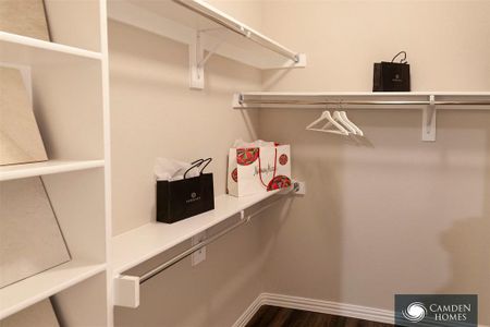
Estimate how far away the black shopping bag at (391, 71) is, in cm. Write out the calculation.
Endpoints: (401, 50), (401, 91)
True span: about 23.3 cm
Apparent span = 91 - 50 = 41 px
Focal length: about 430 px
Distance from the camera = focal length * true span / apparent span = 430 * 23.3 / 41 = 244.4 cm
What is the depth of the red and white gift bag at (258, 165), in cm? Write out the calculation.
Endpoints: (227, 169), (291, 169)
True span: about 34.2 cm
Apparent span = 291 - 227 = 64 px
Distance from the camera = focal length * true span / apparent span = 430 * 34.2 / 64 = 229.8 cm
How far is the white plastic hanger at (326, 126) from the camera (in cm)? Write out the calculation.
Endpoints: (305, 127), (349, 133)
True span: about 23.4 cm
Apparent span = sqrt((349 - 305)^2 + (133 - 127)^2) = 44 px
Distance from the camera = focal length * true span / apparent span = 430 * 23.4 / 44 = 228.7 cm
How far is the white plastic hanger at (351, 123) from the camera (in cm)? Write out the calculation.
Endpoints: (340, 111), (362, 136)
True span: about 17.7 cm
Apparent span = sqrt((362 - 340)^2 + (136 - 111)^2) = 33 px
Distance from the camera = focal length * true span / apparent span = 430 * 17.7 / 33 = 230.6 cm
